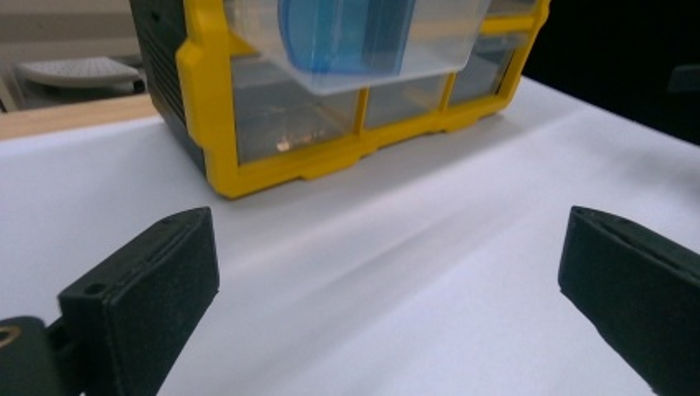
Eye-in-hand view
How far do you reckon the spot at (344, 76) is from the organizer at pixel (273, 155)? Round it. A string stretched from the spot at (344, 76) to the organizer at pixel (273, 155) would measure 13 cm.
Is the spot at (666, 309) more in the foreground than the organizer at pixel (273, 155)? yes
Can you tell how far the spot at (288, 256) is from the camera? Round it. Relative to the camera, the spot at (288, 256) sits at a depth of 24 cm.
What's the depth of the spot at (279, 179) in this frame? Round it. The spot at (279, 179) has a depth from the camera of 28 cm.
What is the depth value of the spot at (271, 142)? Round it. Along the camera's viewing axis, the spot at (271, 142) is 28 cm out.
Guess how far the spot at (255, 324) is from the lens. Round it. The camera is separated from the spot at (255, 324) by 20 cm.
